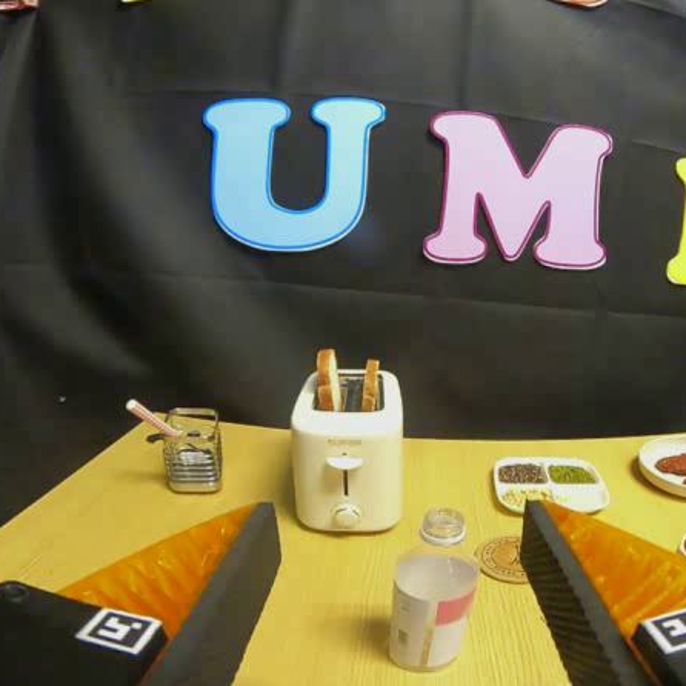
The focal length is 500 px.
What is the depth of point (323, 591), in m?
0.40
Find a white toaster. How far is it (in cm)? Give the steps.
Pixel: (346, 442)
Edge pixels: (291, 451), (402, 451)
Apparent span = 402 − 291 = 111 px
Physical span ≈ 11.4 cm
Distance = focal length × physical span / apparent span = 500 × 11.4 / 111 = 51.4 cm
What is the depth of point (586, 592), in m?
0.09
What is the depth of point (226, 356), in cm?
81.5
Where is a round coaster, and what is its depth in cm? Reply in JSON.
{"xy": [497, 554], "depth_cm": 46.9}
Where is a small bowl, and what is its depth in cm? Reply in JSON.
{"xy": [668, 446], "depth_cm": 72.8}
